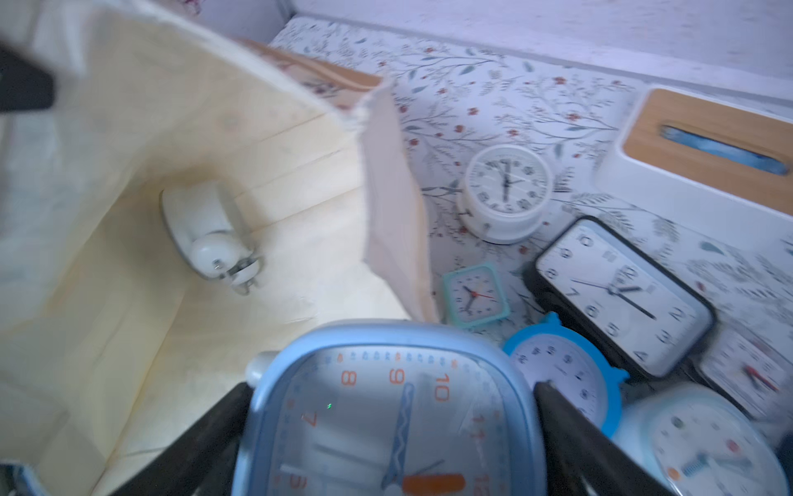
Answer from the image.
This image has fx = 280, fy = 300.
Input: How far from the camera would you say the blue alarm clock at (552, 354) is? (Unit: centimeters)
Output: It's about 27.4 cm away.
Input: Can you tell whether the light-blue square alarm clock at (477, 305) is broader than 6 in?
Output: no
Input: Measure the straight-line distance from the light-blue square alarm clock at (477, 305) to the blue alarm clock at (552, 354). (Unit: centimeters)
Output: Somewhere around 8.1 cm.
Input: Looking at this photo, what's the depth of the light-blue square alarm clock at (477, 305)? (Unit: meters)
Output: 0.311 m or so.
